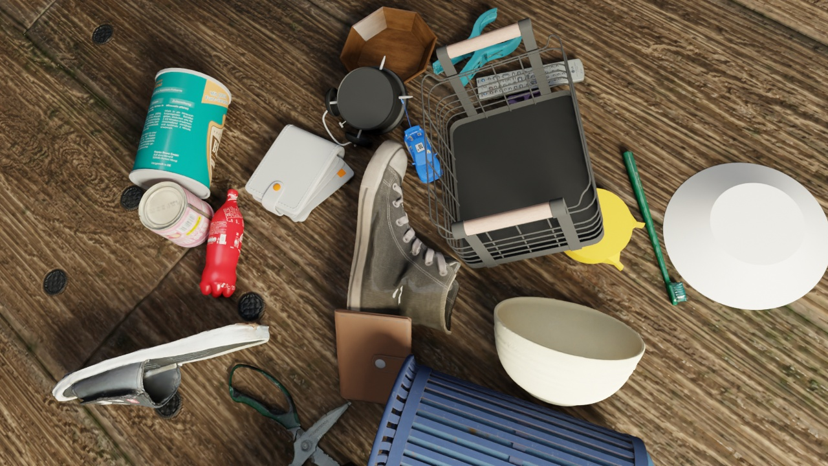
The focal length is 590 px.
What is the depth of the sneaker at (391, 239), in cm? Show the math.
Edge pixels: (400, 143), (381, 313)
Actual span across the view ≈ 20.0 cm
Apparent span = √((400 − 381)² + (313 − 143)²) = 171 px
Distance = focal length × actual span ÷ apparent span = 590 × 20.0 ÷ 171 = 69.0 cm
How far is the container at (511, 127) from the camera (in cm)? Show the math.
Edge pixels: (489, 31), (521, 260)
Actual span across the view ≈ 25.5 cm
Apparent span = √((521 − 489)² + (260 − 31)²) = 231 px
Distance = focal length × actual span ÷ apparent span = 590 × 25.5 ÷ 231 = 65.1 cm
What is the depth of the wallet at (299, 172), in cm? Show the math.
Edge pixels: (326, 139), (276, 215)
Actual span across the view ≈ 11.8 cm
Apparent span = √((326 − 276)² + (215 − 139)²) = 91 px
Distance = focal length × actual span ÷ apparent span = 590 × 11.8 ÷ 91 = 76.5 cm
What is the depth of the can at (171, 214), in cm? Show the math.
Edge pixels: (141, 196), (208, 232)
Actual span across the view ≈ 9.7 cm
Apparent span = √((208 − 141)² + (232 − 196)²) = 76 px
Distance = focal length × actual span ÷ apparent span = 590 × 9.7 ÷ 76 = 75.3 cm
